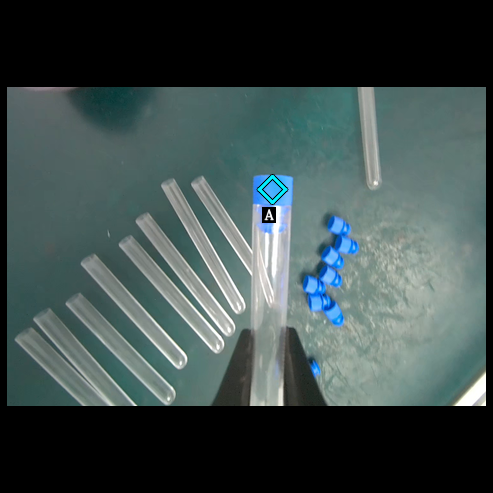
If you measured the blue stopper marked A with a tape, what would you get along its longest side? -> About 1.5 cm.
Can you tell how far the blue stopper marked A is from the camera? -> About 8.0 cm.
